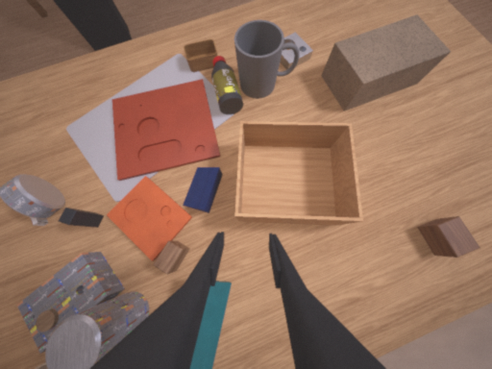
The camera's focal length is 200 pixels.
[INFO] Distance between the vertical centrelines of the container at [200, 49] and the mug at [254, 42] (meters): 0.151
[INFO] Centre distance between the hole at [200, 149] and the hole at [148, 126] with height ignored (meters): 0.133
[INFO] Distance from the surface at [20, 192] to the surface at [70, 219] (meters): 0.094
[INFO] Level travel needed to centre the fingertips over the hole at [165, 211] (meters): 0.173
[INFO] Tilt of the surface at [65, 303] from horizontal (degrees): 0
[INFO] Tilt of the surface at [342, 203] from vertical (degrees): 0
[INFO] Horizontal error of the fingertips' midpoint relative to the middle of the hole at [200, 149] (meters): 0.213
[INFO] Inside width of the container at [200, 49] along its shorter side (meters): 0.046
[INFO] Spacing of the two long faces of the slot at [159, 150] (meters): 0.039
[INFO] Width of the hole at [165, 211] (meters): 0.021
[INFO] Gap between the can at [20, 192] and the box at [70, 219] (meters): 0.046
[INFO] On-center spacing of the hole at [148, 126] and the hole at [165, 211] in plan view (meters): 0.197
